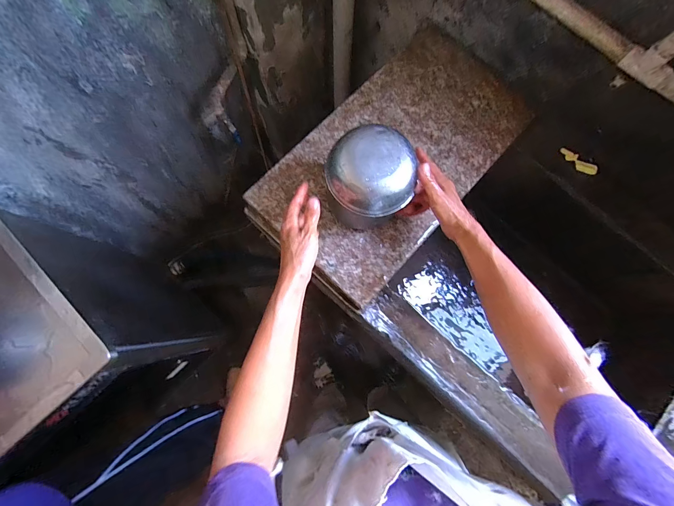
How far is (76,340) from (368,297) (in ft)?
1.54

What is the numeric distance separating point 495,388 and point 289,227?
1.482 feet

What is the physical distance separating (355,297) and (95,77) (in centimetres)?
67.3

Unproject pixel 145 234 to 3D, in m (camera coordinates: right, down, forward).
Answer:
(-0.667, -0.065, 1.068)

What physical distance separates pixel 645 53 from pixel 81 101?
98.7 centimetres

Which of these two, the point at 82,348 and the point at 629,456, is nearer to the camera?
the point at 629,456

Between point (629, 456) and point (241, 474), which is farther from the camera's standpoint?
point (241, 474)

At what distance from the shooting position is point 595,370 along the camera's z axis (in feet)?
0.99

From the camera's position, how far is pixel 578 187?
66.2 cm

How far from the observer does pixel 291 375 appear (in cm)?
37.7

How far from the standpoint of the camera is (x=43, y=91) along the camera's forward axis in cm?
56.2

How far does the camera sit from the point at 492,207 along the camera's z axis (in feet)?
2.73

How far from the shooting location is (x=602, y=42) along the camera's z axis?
46.9cm

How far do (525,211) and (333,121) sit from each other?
52.8 centimetres

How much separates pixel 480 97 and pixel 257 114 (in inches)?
28.83

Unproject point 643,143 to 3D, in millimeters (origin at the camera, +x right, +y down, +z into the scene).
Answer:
(560, -200, 561)

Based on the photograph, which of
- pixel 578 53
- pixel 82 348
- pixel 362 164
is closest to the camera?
pixel 362 164

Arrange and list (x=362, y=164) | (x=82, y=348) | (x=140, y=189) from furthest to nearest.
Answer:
(x=140, y=189)
(x=82, y=348)
(x=362, y=164)

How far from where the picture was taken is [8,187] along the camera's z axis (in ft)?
2.07

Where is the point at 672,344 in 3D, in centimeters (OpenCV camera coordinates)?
(71.0, 19.2, 64.9)

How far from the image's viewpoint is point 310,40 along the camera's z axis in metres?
0.91

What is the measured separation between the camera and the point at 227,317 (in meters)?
1.34

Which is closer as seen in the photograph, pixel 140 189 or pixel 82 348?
pixel 82 348
